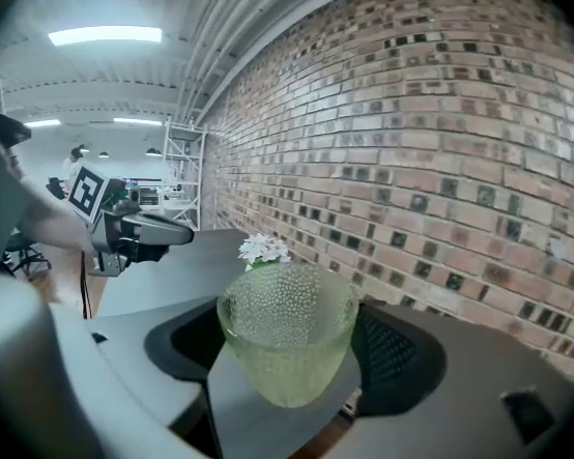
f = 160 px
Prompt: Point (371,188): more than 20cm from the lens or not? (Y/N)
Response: Y

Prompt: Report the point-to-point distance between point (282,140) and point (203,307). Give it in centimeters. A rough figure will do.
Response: 86cm

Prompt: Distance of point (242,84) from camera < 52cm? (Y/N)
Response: N

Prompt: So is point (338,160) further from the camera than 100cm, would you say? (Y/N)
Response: N

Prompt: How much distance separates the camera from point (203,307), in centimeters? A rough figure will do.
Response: 7cm

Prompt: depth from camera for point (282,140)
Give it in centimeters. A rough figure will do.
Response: 76cm

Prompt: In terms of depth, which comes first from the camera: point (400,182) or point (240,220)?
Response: point (400,182)

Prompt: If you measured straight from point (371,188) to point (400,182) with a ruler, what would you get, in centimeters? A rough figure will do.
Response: 9cm

